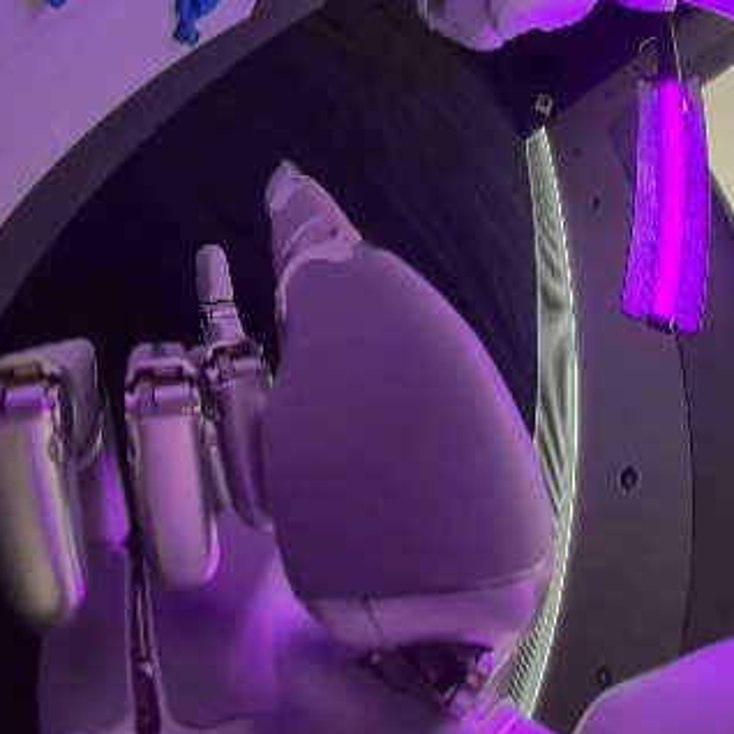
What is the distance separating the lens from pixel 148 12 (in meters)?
0.136

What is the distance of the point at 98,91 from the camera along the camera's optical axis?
0.143m

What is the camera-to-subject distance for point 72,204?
203mm

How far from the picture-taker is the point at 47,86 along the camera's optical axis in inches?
3.61

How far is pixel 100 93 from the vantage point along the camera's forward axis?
5.75 inches

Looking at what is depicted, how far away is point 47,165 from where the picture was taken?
132 mm

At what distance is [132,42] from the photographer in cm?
14.3

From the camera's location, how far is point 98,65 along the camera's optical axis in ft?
0.410

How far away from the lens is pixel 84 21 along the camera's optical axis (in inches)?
3.44

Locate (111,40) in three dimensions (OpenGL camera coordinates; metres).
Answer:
(-0.178, 0.191, -0.122)

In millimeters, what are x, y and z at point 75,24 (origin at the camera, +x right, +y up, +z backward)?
(-170, 166, -82)
